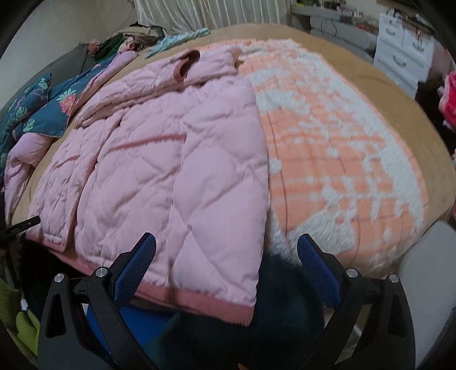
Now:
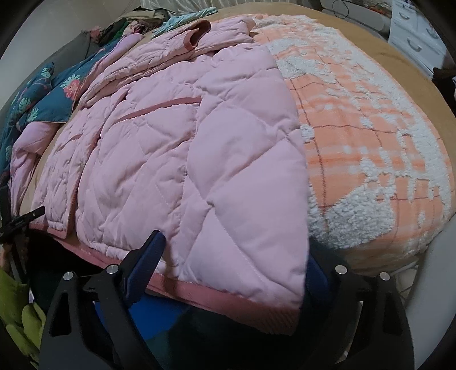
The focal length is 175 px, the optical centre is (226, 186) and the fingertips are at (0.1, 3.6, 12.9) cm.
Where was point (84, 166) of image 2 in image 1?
[83, 188]
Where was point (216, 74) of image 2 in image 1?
[200, 112]
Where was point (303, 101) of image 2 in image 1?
[276, 136]
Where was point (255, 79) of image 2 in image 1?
[232, 119]
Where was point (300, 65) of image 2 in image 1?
[277, 98]
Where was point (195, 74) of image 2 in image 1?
[182, 109]
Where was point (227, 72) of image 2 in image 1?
[209, 110]
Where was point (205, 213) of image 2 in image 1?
[185, 235]
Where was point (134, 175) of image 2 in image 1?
[130, 201]
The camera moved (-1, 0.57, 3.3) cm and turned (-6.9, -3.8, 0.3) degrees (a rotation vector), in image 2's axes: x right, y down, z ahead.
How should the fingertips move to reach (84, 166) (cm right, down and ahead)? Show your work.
In image 1: (83, 188)
Lens distortion: too large to triangulate
Depth ≈ 19.1 cm
Right of the camera ≈ -20.7 cm
Down from the camera ≈ -3.0 cm
From the fingertips = (right, down, depth) − fingertips = (-20.7, -3.0, 19.1) − (0.1, 3.6, 12.9) = (-20.8, -6.6, 6.2) cm
Between the fingers? no
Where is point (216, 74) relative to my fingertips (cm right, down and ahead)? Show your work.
In image 1: (200, 112)
Lens distortion: too large to triangulate
Depth ≈ 17.7 cm
Right of the camera ≈ -1.2 cm
Down from the camera ≈ -13.3 cm
From the fingertips = (right, down, depth) − fingertips = (-1.2, -13.3, 17.7) − (0.1, 3.6, 12.9) = (-1.3, -16.9, 4.8) cm
Between the fingers? no
